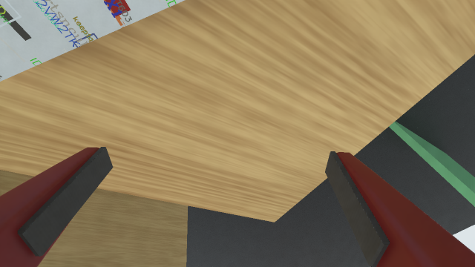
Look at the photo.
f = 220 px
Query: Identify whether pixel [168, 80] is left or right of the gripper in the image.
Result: The answer is left.
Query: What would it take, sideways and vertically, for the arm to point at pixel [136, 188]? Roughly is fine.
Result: 8 cm to the left and 8 cm down, then it's aligned.
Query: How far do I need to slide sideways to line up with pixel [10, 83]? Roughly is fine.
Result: 12 cm to the left to line up with pixel [10, 83].
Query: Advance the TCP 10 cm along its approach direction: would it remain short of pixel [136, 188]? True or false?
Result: False
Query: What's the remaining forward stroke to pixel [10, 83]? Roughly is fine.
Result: It's 4 cm.
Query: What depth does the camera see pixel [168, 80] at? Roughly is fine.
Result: Maybe 13 cm.
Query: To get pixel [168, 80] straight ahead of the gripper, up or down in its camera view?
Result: Up, as the camera sees it.
